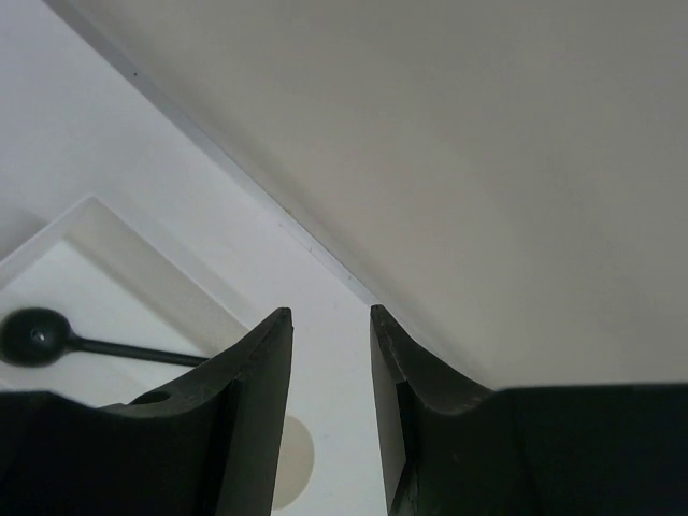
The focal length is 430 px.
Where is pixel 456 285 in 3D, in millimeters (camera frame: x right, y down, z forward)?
(135, 30, 520)

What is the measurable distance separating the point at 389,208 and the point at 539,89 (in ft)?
0.640

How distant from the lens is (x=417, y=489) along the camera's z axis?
0.066 meters

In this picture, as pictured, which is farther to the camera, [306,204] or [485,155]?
[306,204]

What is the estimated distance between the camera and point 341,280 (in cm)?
55.1

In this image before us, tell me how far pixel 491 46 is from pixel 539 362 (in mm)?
435

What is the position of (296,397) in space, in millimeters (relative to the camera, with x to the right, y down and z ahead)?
(-55, 149, 465)

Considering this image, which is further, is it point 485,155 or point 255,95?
point 255,95

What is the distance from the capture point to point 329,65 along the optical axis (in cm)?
35.7

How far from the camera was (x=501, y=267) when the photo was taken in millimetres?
462

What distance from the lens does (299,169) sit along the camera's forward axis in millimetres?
473

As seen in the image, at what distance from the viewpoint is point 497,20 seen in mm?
280

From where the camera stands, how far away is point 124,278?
0.361 metres

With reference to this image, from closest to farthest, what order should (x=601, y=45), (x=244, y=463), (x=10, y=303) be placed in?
1. (x=244, y=463)
2. (x=601, y=45)
3. (x=10, y=303)

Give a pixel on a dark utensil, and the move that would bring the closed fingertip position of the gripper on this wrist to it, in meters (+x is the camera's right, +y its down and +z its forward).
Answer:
(65, 339), offset (-0.210, 0.041, 0.173)

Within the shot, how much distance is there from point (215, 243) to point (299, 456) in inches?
8.83

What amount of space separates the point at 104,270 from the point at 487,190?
34.5 centimetres

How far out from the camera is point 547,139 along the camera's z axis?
0.329m
